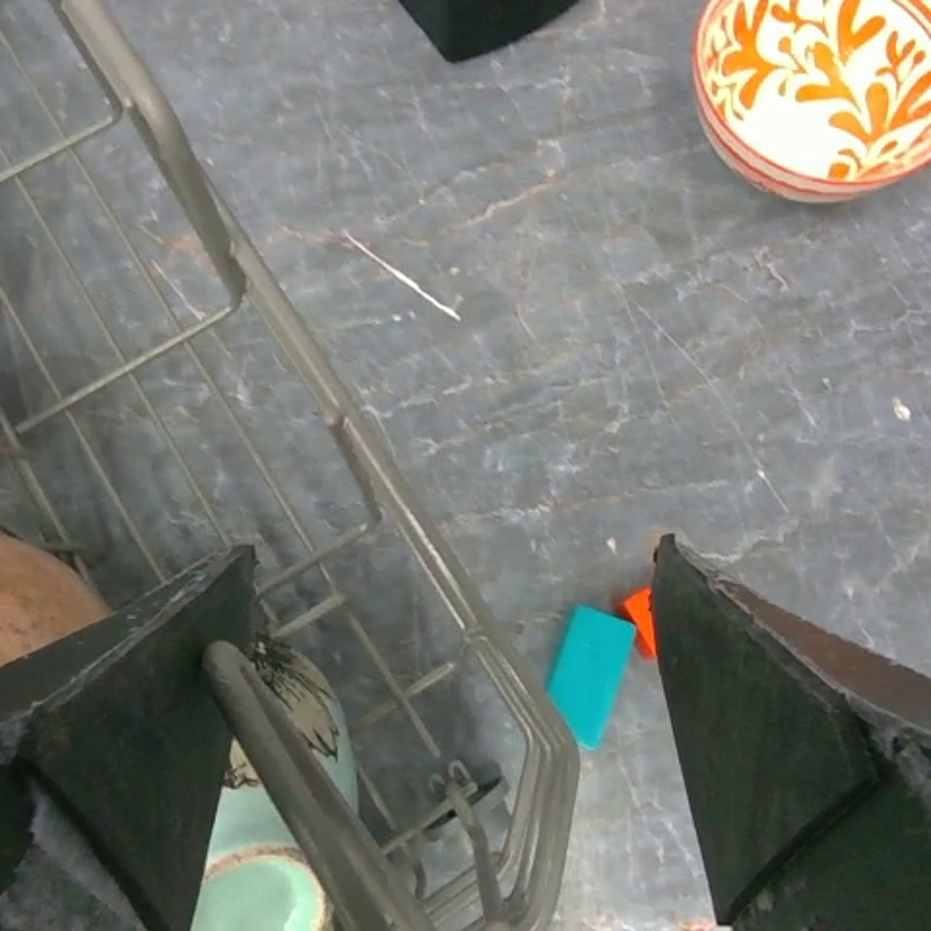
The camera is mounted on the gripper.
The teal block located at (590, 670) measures 0.027 meters across.
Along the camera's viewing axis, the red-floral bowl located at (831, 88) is 0.383 meters out.
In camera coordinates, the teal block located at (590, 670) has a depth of 0.333 meters.
